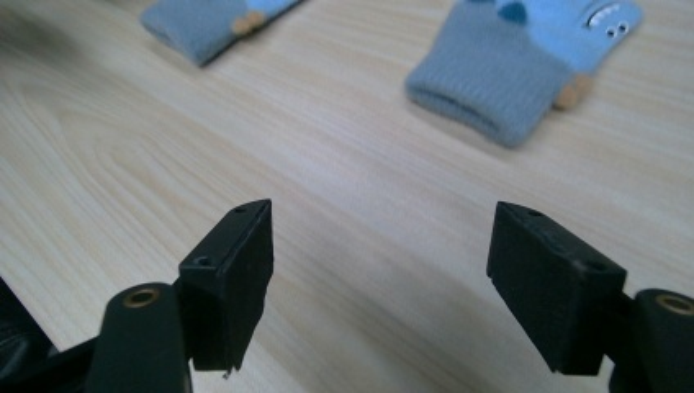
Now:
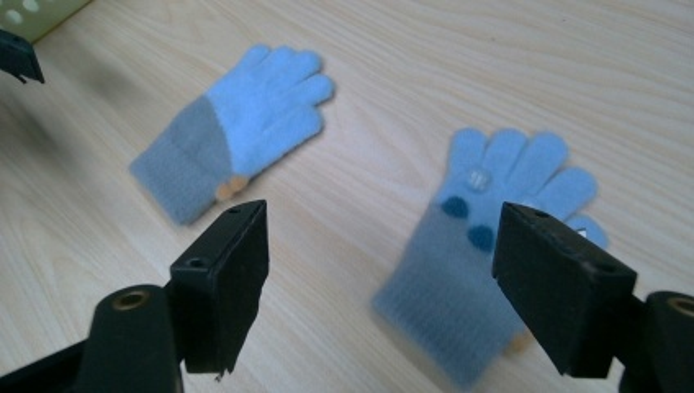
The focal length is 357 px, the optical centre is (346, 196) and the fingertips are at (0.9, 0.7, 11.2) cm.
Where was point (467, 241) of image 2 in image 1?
[498, 19]
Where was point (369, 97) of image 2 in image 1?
out of view
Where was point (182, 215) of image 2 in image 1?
[198, 45]
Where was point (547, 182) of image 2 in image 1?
out of view
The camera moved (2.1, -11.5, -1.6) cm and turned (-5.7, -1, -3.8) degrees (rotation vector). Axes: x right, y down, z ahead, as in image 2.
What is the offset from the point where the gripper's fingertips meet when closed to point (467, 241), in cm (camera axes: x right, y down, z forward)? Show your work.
Match in image 1: (498, 19)
Lens distortion: small
With the camera's turn undone = (498, 19) rotated by (5.7, 1, 3.8) degrees = (528, -18)
Parallax in y = -18 − 241 = -259 px
Pixels from centre = -18 − 196 = -214 px
Depth = (focal length × move down − pixels from centre × move ahead) ÷ parallax = (357 × (-11.5) − (-214) × (-1.6)) ÷ (-259) = (-4105.5 − 342.4) ÷ (-259) = -4447.9 ÷ (-259) = 17.2 cm
Right of the camera = (x − centre x) × depth ÷ focal length = (467 − 346) × 17.2 ÷ 357 = 5.8 cm
Down from the camera = (y − centre y) × depth ÷ focal length = (241 − 196) × 17.2 ÷ 357 = 2.2 cm
From the fingertips = (right, down, depth) − fingertips = (5.8, 2.2, 17.2) − (0.9, 0.7, 11.2) = (4.9, 1.5, 6.0) cm
If I closed now, would that point be between the fingertips? no
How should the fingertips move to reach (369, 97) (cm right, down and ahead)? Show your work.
Match in image 1: out of view, so can't triangulate
Depth by eye ≈ 22.8 cm
Right of the camera = (x − centre x) × depth ÷ focal length = (369 − 346) × 22.8 ÷ 357 = 1.5 cm
Down from the camera = (y − centre y) × depth ÷ focal length = (97 − 196) × 22.8 ÷ 357 = -6.3 cm
From the fingertips = (right, down, depth) − fingertips = (1.5, -6.3, 22.8) − (0.9, 0.7, 11.2) = (0.6, -7.0, 11.6) cm
If I closed now, would that point be between the fingertips? no
